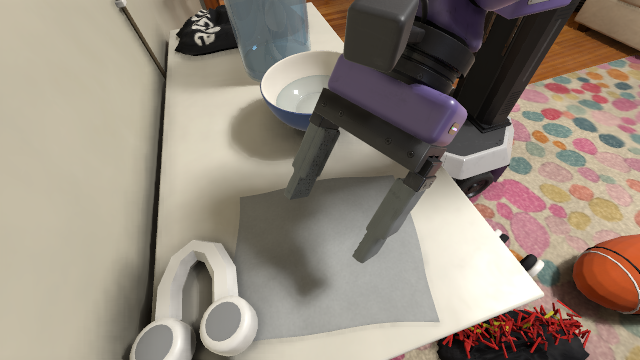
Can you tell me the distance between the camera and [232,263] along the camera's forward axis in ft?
0.879

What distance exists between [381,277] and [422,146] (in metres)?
0.153

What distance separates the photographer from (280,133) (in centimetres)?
40.1

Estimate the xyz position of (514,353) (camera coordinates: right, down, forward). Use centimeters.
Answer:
(54.2, 48.4, 74.6)

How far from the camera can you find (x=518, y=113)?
1419mm

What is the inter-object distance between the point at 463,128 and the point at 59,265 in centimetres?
114.9

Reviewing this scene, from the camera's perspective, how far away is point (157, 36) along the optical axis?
0.600 metres

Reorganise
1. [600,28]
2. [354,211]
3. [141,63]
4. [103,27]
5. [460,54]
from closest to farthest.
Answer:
1. [460,54]
2. [354,211]
3. [103,27]
4. [141,63]
5. [600,28]

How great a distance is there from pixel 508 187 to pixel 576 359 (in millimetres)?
628

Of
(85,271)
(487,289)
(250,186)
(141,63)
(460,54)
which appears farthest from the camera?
(141,63)

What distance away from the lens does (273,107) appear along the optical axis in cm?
33.3

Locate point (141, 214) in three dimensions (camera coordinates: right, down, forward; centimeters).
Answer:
(-21.8, 4.2, 32.6)

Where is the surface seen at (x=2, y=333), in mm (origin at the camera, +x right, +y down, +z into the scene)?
(-180, 87, 152)

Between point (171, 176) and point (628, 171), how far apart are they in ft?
5.677

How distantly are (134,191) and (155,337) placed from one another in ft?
0.598

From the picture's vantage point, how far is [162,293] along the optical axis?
0.246 meters

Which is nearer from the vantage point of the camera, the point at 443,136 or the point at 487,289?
the point at 443,136

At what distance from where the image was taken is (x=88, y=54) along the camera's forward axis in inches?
12.41

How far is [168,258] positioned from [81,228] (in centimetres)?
8.7

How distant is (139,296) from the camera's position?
10.94 inches

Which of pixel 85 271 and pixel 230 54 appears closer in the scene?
pixel 85 271

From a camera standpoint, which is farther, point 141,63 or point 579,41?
point 579,41

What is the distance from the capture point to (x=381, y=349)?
0.230m
